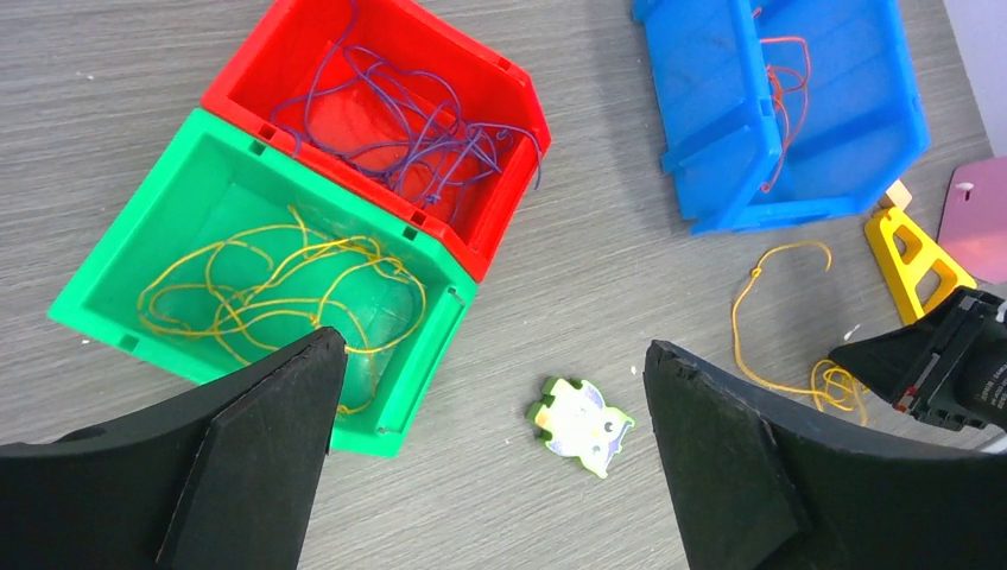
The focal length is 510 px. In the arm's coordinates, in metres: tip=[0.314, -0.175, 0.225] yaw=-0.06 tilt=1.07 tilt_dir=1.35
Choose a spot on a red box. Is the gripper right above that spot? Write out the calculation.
Red box: at (271, 70)
Going straight down, the gripper lands at: (414, 364)
Offset right in the image ≈ -0.090 m
Offset up in the image ≈ 0.163 m
Image right, in the arm's axes = (cos(yaw), sin(yaw)) = (cos(-0.06), sin(-0.06)) = (0.998, -0.060)
Image up, in the arm's axes = (-sin(yaw), cos(yaw)) = (0.060, 0.998)
Move = offset right * image right + offset up * image up = -0.090 * (0.998, -0.060) + 0.163 * (0.060, 0.998) = (-0.080, 0.168) m
New position = tip + move = (0.314, -0.175) + (-0.080, 0.168) = (0.234, -0.007) m
Distance to move = sqrt((-0.080)^2 + 0.168^2) = 0.186 m
Lined up (within 0.02 m)? 0.186 >= 0.02, so no
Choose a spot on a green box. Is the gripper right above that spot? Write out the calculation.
Green box: at (221, 187)
Going straight down, the gripper lands at: (414, 364)
Offset right in the image ≈ -0.119 m
Offset up in the image ≈ 0.107 m
Image right, in the arm's axes = (cos(yaw), sin(yaw)) = (cos(-0.06), sin(-0.06)) = (0.998, -0.060)
Image up, in the arm's axes = (-sin(yaw), cos(yaw)) = (0.060, 0.998)
Move = offset right * image right + offset up * image up = -0.119 * (0.998, -0.060) + 0.107 * (0.060, 0.998) = (-0.112, 0.114) m
New position = tip + move = (0.314, -0.175) + (-0.112, 0.114) = (0.202, -0.061) m
Distance to move = sqrt((-0.112)^2 + 0.114^2) = 0.160 m
Lined up (within 0.02 m)? 0.160 >= 0.02, so no
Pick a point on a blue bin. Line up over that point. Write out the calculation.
Blue bin: at (861, 139)
Going straight down, the gripper lands at: (414, 364)
Offset right in the image ≈ 0.342 m
Offset up in the image ≈ 0.179 m
Image right, in the arm's axes = (cos(yaw), sin(yaw)) = (cos(-0.06), sin(-0.06)) = (0.998, -0.060)
Image up, in the arm's axes = (-sin(yaw), cos(yaw)) = (0.060, 0.998)
Move = offset right * image right + offset up * image up = 0.342 * (0.998, -0.060) + 0.179 * (0.060, 0.998) = (0.352, 0.158) m
New position = tip + move = (0.314, -0.175) + (0.352, 0.158) = (0.666, -0.017) m
Distance to move = sqrt(0.352^2 + 0.158^2) = 0.386 m
Lined up to begin with (within 0.02 m)? 0.386 >= 0.02, so no
